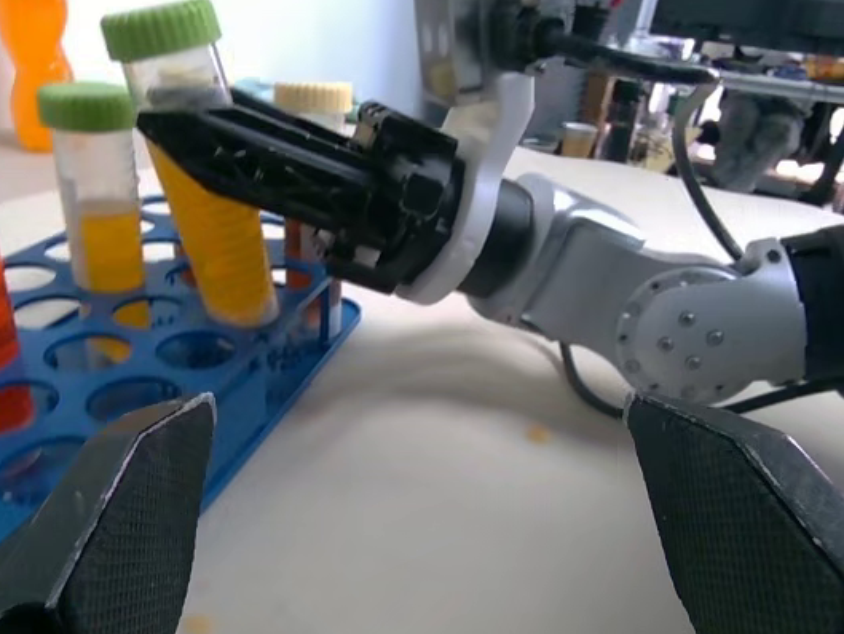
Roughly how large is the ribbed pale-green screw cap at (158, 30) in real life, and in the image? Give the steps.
Real span: about 3.3 cm
Opposite edges: (105, 41), (215, 20)
Span in the image = sqrt((215 - 105)^2 + (41 - 20)^2) = 112 px
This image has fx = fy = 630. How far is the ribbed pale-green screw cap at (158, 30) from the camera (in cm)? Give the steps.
Depth = focal length * real span / span in the image = 630 * 3.3 / 112 = 18.6 cm
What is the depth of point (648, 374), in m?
0.245
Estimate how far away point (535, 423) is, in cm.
26.8
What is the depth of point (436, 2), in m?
0.197
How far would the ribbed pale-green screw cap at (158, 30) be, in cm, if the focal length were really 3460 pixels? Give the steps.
Depth = focal length * real span / span in the image = 3460 * 3.3 / 112 = 101.9 cm
